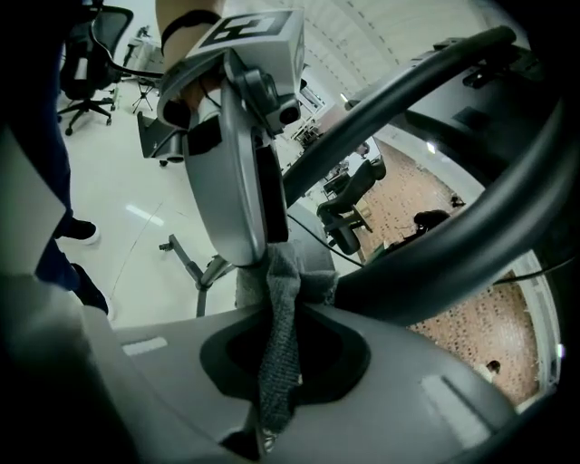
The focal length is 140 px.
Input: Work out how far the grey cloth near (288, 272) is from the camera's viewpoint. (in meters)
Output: 0.105 m
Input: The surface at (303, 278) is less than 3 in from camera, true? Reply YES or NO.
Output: NO
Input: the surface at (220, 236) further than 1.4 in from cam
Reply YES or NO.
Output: YES
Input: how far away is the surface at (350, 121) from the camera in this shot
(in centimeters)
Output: 15.4 cm
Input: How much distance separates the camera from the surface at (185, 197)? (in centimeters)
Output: 79.5 cm
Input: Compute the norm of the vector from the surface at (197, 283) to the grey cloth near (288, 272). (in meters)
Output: 0.599 m
